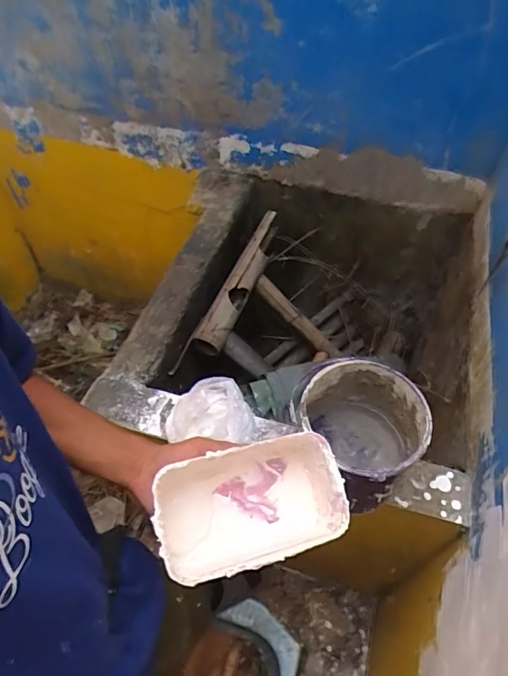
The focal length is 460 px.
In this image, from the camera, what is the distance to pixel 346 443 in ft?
2.776

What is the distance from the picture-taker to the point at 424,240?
1.379 meters

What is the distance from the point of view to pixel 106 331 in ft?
6.383

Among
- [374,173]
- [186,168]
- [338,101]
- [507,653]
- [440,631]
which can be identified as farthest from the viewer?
[186,168]

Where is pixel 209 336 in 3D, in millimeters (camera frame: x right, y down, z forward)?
(-110, -4, 1143)

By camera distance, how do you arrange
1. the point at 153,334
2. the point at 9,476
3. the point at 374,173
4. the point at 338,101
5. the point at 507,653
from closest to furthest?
the point at 9,476 < the point at 507,653 < the point at 153,334 < the point at 338,101 < the point at 374,173

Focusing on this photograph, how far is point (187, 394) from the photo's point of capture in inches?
34.46

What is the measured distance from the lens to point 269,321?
4.643ft

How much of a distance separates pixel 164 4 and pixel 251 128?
0.343 meters

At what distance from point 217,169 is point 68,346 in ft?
3.243

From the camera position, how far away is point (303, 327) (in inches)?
56.03

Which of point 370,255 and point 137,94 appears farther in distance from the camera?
point 370,255

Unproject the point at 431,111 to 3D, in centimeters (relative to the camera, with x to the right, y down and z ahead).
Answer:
(47.3, -60.6, 124.0)

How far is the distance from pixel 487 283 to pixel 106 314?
1.593m

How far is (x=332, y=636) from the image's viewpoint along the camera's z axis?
1.295 m

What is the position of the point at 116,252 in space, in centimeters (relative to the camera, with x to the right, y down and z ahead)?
(-54.5, -33.9, 184.6)

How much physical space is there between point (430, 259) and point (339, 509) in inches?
42.68

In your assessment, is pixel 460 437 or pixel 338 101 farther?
pixel 338 101

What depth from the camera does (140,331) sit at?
1028 mm

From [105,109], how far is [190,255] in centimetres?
57.1

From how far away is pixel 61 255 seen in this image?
1946 mm

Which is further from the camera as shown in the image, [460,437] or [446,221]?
[446,221]

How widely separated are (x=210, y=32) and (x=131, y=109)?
34.1 centimetres
